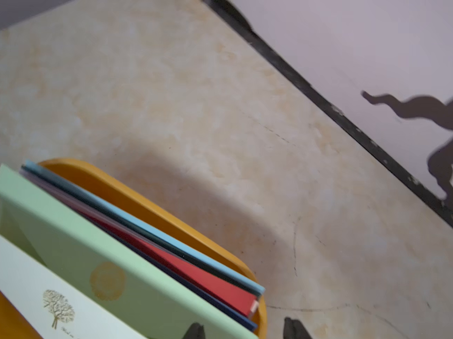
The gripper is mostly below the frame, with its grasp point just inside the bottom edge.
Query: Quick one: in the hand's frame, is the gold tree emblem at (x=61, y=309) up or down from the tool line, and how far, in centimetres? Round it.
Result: Go 3 cm down.
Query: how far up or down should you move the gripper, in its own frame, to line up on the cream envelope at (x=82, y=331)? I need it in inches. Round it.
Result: It's 2 in down.
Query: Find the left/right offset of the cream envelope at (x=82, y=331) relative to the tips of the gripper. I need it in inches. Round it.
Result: My estimate is 4 in left.
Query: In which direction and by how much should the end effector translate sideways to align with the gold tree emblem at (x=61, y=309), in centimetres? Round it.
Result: Best guess: 12 cm left.
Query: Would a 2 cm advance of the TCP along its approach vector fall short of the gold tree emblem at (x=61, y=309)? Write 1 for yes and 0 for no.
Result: 1
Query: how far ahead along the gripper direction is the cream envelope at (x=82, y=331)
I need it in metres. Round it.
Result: The cream envelope at (x=82, y=331): 0.03 m.
